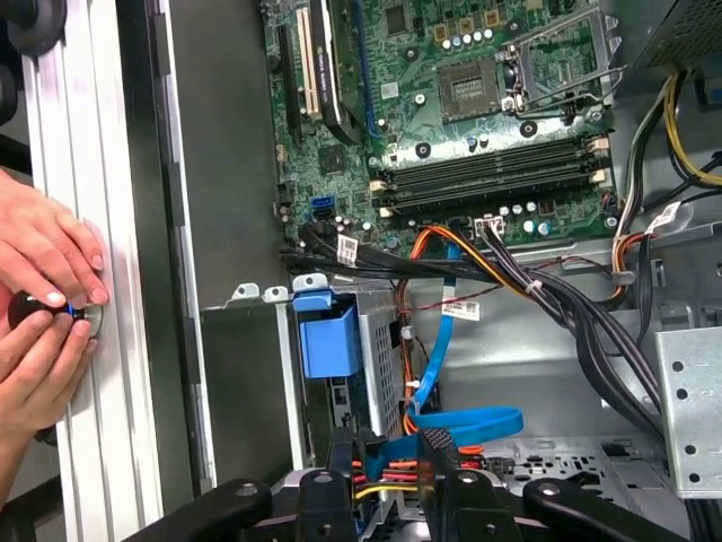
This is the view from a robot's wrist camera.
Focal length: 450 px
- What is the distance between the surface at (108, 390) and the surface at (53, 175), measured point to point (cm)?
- 23.4 cm
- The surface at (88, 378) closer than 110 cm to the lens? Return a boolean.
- True
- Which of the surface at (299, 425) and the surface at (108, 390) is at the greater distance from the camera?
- The surface at (108, 390)
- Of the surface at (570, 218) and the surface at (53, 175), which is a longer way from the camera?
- The surface at (53, 175)
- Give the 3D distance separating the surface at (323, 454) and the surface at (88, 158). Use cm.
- 41.2 cm
